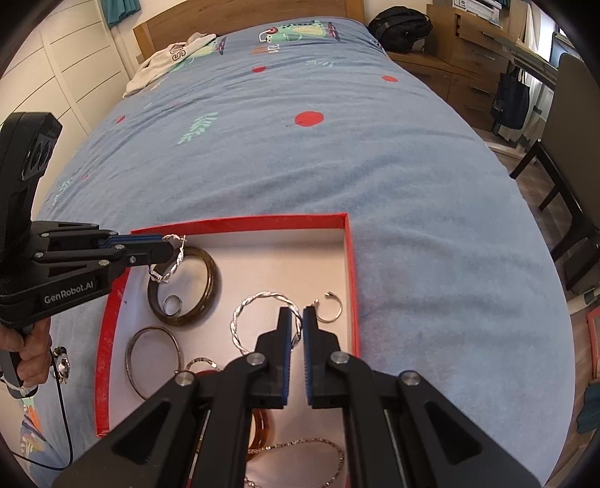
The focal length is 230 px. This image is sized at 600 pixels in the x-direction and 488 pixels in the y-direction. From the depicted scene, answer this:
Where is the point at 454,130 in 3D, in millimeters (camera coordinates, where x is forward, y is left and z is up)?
(272, -260, 201)

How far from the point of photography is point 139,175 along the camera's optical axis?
11.54 inches

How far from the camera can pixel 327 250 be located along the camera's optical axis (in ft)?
0.595

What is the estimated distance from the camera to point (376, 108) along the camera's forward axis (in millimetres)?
307

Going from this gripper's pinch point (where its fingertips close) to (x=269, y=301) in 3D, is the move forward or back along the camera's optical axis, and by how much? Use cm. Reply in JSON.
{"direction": "forward", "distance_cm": 4.1}

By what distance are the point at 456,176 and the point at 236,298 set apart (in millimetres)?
269

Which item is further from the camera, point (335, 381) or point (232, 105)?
point (232, 105)

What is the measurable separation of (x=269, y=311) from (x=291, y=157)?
0.178m

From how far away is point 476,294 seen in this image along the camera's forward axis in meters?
0.140

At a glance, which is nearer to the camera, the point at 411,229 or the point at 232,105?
the point at 411,229

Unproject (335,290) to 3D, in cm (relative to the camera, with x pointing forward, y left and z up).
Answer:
(16.8, -2.9, -2.8)

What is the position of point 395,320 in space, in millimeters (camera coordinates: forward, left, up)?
(145, -69, -47)

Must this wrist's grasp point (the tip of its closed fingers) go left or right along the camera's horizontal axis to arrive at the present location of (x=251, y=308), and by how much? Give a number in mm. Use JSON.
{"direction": "left", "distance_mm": 36}

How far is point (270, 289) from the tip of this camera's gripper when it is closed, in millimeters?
51

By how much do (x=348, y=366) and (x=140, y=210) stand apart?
299 millimetres

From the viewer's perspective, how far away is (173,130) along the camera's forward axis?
35.9cm

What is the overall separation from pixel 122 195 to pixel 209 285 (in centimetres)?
25.4

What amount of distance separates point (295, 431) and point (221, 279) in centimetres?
13.2

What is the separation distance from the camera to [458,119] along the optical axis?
11.99 inches

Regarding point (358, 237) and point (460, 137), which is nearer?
point (358, 237)

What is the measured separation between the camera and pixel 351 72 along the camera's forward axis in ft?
1.380

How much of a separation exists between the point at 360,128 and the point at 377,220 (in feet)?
0.545

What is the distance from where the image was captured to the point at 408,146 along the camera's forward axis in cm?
24.2

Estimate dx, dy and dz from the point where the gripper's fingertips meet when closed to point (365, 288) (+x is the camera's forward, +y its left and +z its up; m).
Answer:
(0.032, -0.049, 0.010)

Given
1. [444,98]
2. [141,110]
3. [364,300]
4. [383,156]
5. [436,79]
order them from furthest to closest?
[444,98] → [436,79] → [141,110] → [383,156] → [364,300]

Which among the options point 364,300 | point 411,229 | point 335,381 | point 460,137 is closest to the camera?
point 335,381

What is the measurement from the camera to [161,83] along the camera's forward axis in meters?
0.693
